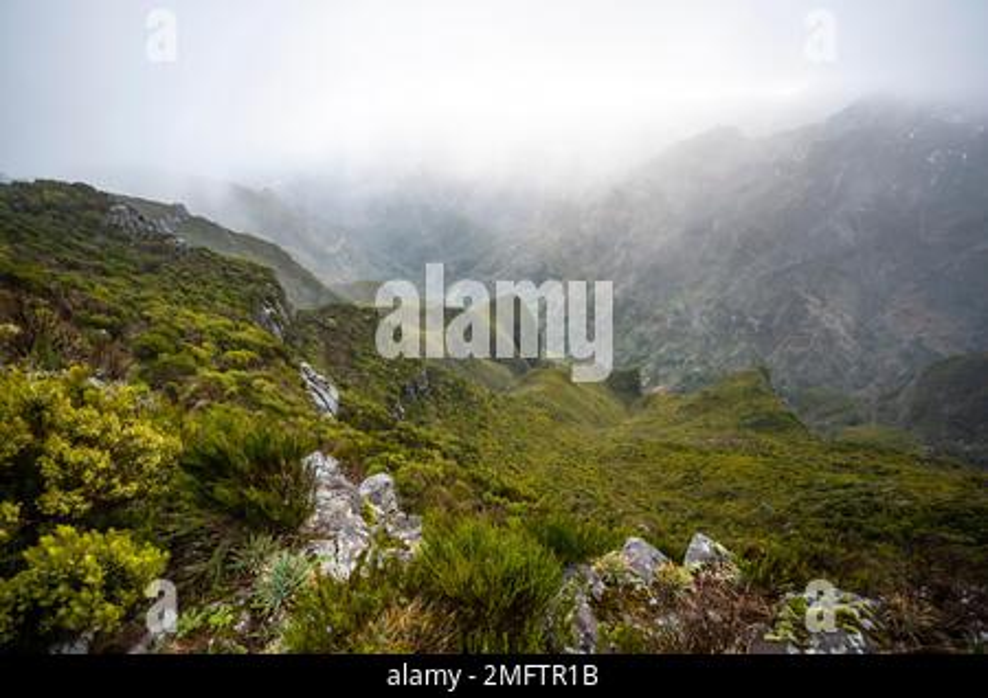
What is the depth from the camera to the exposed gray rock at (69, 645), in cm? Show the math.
Opposite edges: (49, 649), (90, 647)
Physical size parallel to the image plane ~ 24.4 cm
Size in the image = sqrt((90 - 49)**2 + (649 - 647)**2) = 41 px
Focal length ~ 460 px
Distance = focal length * physical size / size in the image = 460 * 24.4 / 41 = 273.8 cm
